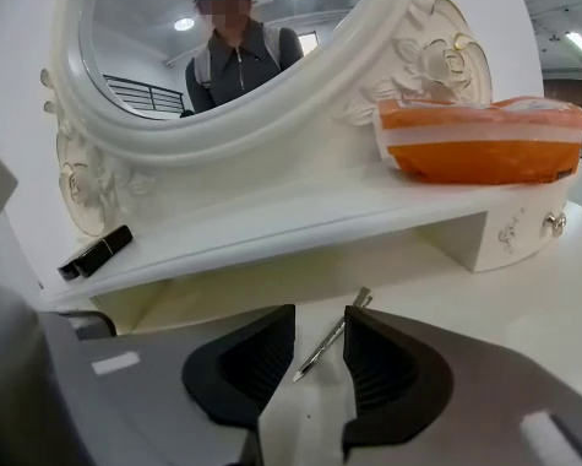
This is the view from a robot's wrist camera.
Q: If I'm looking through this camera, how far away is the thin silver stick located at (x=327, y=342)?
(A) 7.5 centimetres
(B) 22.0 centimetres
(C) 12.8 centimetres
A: C
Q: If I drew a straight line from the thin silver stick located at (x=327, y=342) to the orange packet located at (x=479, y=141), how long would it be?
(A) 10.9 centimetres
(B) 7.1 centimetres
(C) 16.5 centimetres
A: C
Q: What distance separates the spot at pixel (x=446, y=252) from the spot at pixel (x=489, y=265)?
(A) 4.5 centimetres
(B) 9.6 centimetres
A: A
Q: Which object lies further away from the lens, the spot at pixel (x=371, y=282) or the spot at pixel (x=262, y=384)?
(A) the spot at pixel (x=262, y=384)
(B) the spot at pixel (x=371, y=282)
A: B
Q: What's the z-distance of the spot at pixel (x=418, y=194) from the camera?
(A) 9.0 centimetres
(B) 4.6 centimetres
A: A
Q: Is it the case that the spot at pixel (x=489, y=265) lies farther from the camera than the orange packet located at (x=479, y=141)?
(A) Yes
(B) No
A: A
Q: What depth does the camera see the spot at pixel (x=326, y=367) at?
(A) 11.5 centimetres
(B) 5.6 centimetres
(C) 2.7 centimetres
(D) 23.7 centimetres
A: A
